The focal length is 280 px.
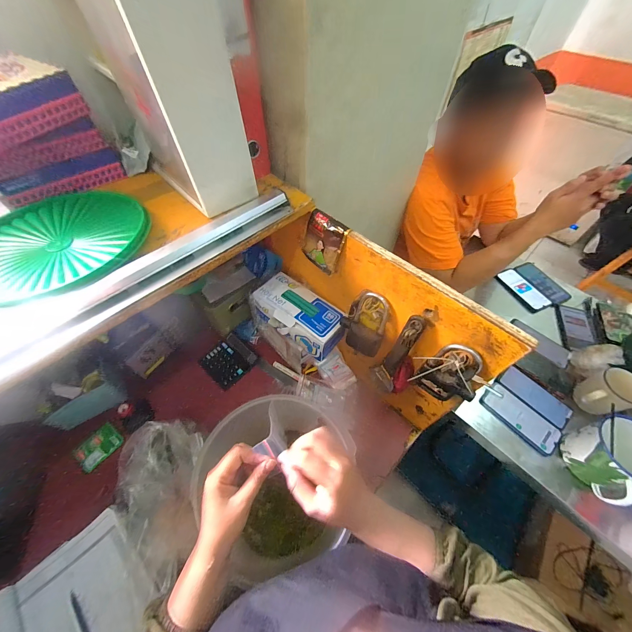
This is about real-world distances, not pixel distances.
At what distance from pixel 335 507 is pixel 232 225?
1.360ft

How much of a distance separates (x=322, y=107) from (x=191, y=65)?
194mm

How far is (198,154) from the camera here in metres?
0.388

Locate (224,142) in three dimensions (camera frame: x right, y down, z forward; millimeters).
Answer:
(-132, -250, 400)

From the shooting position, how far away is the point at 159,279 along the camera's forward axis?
38.8 cm

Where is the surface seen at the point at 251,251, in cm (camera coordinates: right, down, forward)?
(-17.0, -17.1, 73.5)

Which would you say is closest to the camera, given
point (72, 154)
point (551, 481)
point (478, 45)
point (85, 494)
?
point (72, 154)

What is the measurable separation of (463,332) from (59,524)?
973 mm

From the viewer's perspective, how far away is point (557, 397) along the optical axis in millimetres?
693

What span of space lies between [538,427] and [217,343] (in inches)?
32.74

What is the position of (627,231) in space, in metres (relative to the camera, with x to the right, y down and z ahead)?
(2.022, -0.547, 1.803)

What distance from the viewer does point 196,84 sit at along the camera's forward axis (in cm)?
34.1

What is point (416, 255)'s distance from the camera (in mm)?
882

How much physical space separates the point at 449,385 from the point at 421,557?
240mm

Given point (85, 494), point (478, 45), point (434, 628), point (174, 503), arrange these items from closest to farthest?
point (434, 628), point (174, 503), point (85, 494), point (478, 45)

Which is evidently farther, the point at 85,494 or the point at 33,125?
the point at 85,494

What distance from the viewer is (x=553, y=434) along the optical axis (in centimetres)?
63.1

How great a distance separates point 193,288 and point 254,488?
1.654 feet

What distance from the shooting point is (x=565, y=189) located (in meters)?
0.653

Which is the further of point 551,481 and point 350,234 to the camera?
point 551,481

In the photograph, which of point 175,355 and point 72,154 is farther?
point 175,355

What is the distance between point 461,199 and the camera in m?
0.894

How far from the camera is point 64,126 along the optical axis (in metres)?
0.420
